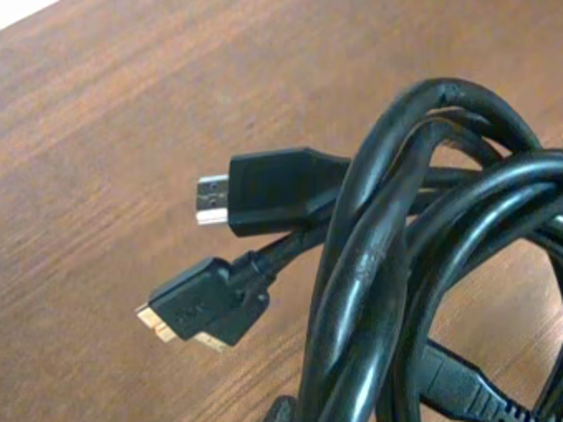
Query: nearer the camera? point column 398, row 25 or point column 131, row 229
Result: point column 131, row 229
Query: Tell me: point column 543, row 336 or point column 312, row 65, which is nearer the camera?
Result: point column 543, row 336
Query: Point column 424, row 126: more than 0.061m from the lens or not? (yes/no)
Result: yes
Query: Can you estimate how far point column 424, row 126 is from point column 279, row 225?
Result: ~0.044m
